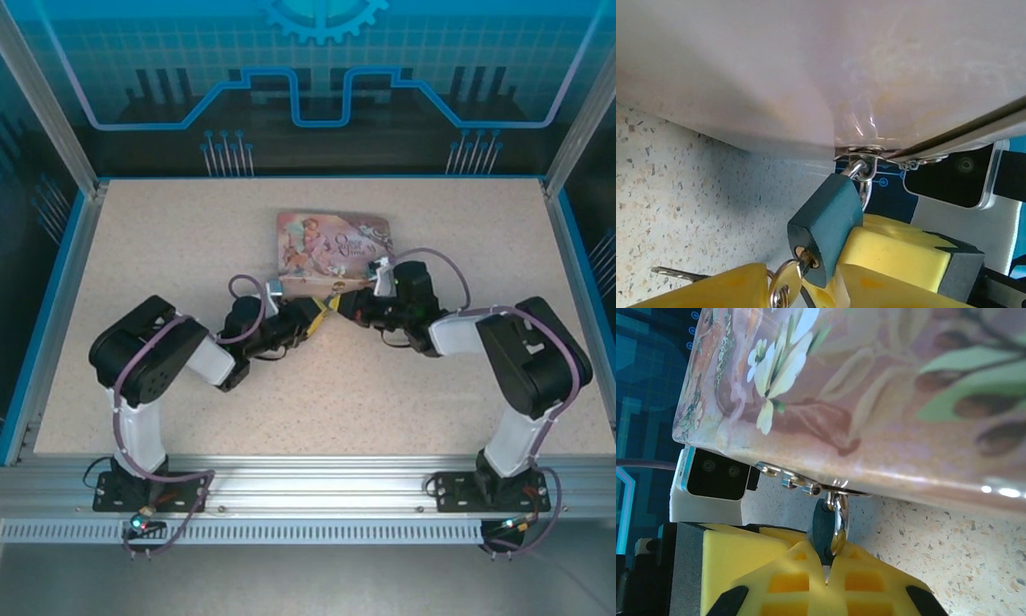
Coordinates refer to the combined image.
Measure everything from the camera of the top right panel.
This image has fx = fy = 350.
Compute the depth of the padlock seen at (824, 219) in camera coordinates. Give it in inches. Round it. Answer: 4 inches
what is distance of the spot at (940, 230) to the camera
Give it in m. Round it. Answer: 0.19 metres
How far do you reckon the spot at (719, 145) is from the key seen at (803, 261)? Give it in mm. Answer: 112 millimetres
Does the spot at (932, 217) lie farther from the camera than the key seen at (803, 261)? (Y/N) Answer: Y
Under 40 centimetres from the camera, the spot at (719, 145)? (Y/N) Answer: Y
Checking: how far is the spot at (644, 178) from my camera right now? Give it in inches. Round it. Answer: 5 inches
